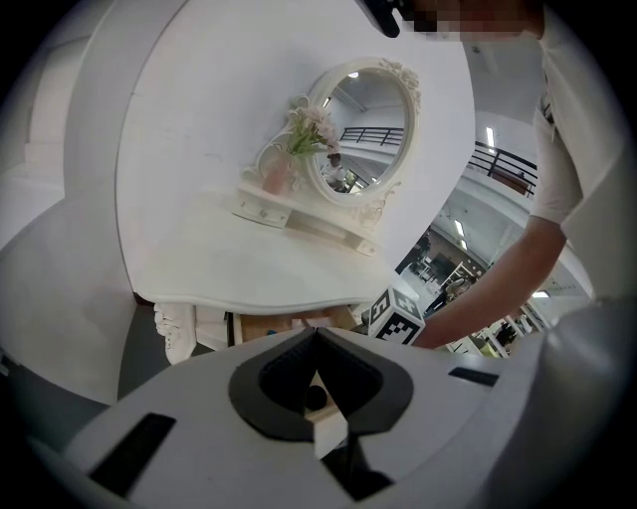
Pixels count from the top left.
(1) What's the camera depth reading for the spot at (318, 185) (centimetres)? A rough figure will do. Digits only.
Solution: 55
(2) Depth of the spot at (254, 276) from the viewer (centimetres)? A rough figure will do. Digits only.
Solution: 27
(3) How far from the camera would you say the spot at (190, 333) is (centimetres)? A rough figure will do. Digits only.
Solution: 24
(4) what depth is the spot at (335, 271) at
Measure in centimetres. A rough figure will do. Digits only.
Solution: 45
(5) Tell me how far into the scene the spot at (418, 144) sits, measured from the camera. Measure in centimetres. A rough figure will do. Digits only.
Solution: 58
(6) distance from camera to the spot at (337, 268) (centimetres)? A rough figure will do. Digits only.
Solution: 48
(7) I'd like the distance from the camera to the spot at (291, 197). Measure in centimetres. A rough figure will do. Digits only.
Solution: 54
(8) Please determine how far apart the spot at (254, 276) and the spot at (418, 144) are. Measure in centimetres. A rough figure will do. Digits only.
Solution: 94
